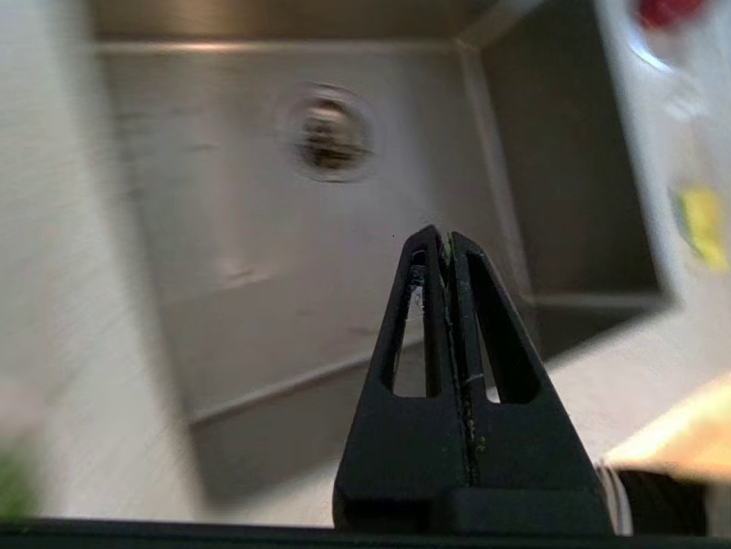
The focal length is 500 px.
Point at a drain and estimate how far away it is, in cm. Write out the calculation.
Position in the image: (329, 133)
Edges: (329, 86), (329, 181)
Size in pixels = 181 - 86 = 95 px
Real size ≈ 11.2 cm
Depth = focal length × real size / size in pixels = 500 × 11.2 / 95 = 58.9 cm
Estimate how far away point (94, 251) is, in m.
0.264
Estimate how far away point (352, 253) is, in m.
0.554
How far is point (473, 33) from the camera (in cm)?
65.4
